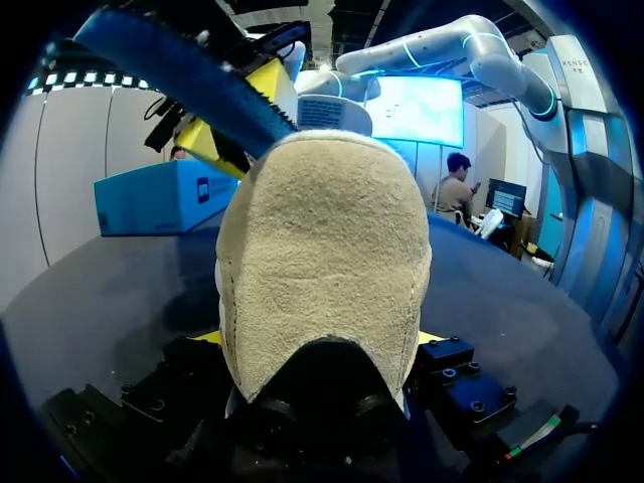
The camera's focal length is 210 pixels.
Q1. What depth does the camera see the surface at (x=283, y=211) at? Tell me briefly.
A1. I'd say 60 mm.

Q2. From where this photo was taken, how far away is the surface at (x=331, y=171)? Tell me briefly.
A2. I'd say 58 mm.

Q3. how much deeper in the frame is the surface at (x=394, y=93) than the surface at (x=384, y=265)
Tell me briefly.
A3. Looks like 1402 mm.

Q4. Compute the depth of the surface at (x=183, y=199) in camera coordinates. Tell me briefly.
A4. I'd say 331 mm.

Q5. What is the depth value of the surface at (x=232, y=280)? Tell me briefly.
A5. 62 mm, roughly.

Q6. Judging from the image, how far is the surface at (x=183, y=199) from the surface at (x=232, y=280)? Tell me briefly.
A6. That's roughly 365 mm.

